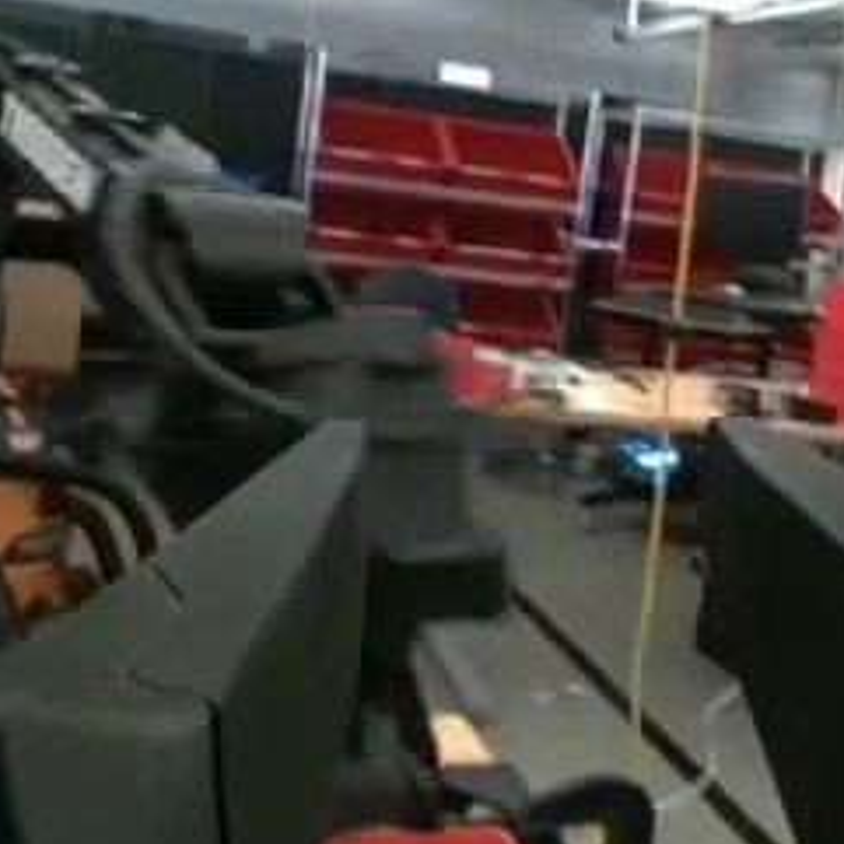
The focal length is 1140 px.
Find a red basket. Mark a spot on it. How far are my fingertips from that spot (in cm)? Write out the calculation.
Where the fingertips would meet: at (532, 462), depth ≈ 10.9 cm
Red basket: at (513, 159), depth ≈ 464.5 cm
Ahead = object depth − fingertip depth = 464.5 − 10.9 = 453.6 cm
Right of the fingertips ≈ 36.0 cm
Down from the fingertips ≈ -46.9 cm
Distance = √(ahead² + right² + down²) = √(453.6² + 36.0² + (-46.9)²) = 457.4 cm
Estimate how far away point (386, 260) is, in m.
4.50
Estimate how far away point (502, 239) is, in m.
4.61
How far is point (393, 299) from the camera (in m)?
3.88
